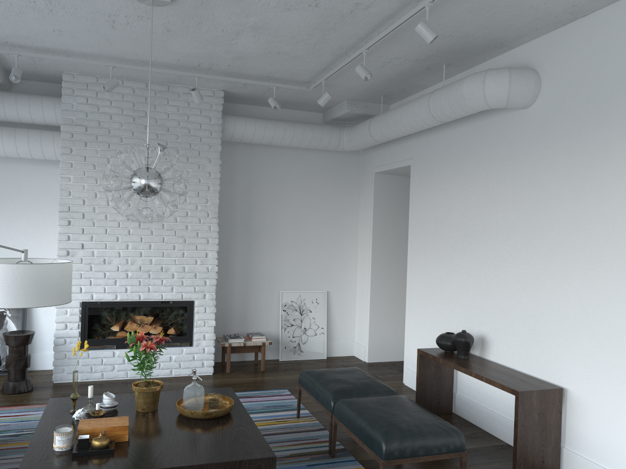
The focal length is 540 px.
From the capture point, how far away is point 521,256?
14.2 ft

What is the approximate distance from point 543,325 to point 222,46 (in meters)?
3.46

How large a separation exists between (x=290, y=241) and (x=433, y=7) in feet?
12.6

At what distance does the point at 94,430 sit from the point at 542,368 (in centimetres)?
312

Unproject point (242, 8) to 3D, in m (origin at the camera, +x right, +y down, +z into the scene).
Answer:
(-0.50, -1.61, 3.84)

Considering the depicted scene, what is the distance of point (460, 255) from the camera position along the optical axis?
16.7 ft

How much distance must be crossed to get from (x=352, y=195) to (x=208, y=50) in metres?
3.09

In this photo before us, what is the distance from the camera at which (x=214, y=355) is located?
671cm

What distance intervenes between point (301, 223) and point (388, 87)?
2.15m

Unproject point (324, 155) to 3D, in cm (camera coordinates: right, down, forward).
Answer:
(16, -104, 715)

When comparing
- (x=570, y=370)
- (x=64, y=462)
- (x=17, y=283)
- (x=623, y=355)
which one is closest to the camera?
(x=17, y=283)

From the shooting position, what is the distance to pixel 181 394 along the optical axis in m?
4.07

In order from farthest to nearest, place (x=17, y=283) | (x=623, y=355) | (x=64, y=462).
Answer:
1. (x=623, y=355)
2. (x=64, y=462)
3. (x=17, y=283)

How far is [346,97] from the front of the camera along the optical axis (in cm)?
626

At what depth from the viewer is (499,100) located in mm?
4214

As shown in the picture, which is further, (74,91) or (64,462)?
(74,91)

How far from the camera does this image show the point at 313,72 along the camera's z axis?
5.35 meters

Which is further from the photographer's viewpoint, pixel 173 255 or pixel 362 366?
pixel 362 366

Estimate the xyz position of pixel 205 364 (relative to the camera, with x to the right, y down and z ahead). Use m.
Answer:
(-1.21, 1.46, 6.09)

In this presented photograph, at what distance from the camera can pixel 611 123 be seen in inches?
140

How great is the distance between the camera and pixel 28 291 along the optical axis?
8.04 ft

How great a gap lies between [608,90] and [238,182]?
14.2 feet

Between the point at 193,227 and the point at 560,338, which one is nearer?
the point at 560,338
